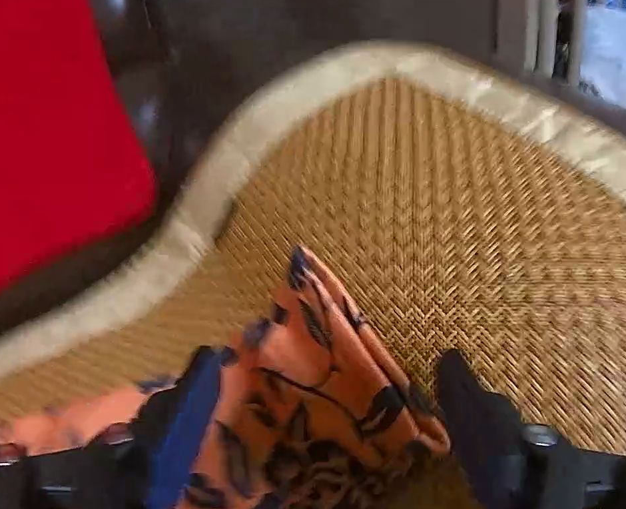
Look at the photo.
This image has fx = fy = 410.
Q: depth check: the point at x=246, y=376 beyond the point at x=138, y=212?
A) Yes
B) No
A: B)
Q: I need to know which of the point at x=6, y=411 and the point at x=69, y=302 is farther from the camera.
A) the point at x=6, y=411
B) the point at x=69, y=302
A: B)
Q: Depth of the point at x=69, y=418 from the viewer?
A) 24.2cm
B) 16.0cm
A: B)
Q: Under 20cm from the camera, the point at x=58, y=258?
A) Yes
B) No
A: B)
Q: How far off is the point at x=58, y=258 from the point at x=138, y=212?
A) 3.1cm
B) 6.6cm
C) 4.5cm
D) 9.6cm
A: B)
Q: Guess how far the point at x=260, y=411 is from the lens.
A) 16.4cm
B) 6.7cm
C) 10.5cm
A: A)
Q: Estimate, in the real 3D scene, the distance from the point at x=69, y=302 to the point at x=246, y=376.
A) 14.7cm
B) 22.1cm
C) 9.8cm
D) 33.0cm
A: A)
